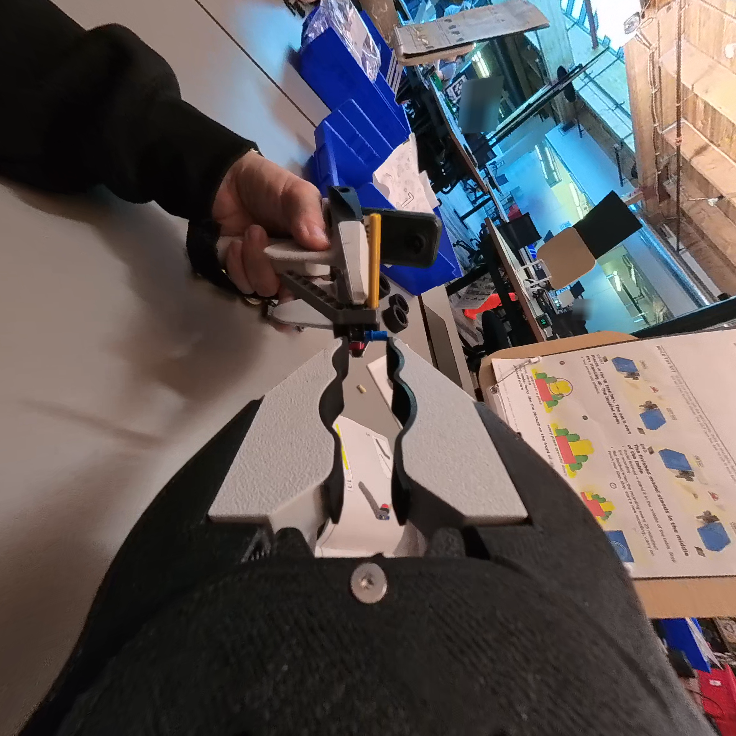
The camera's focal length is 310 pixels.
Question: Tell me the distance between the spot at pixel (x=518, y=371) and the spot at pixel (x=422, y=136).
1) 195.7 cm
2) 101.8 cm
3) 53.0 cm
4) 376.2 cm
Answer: 4) 376.2 cm

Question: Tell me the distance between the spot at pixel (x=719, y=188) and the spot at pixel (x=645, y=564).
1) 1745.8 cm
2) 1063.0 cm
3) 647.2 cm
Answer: 3) 647.2 cm

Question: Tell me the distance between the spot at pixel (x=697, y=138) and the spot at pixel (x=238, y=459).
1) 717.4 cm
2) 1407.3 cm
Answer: 1) 717.4 cm

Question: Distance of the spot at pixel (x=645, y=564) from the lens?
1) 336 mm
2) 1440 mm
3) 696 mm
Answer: 1) 336 mm

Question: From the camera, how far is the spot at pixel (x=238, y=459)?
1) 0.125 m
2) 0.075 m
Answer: 2) 0.075 m

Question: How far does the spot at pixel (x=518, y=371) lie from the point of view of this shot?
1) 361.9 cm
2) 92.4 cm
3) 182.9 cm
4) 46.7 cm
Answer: 4) 46.7 cm

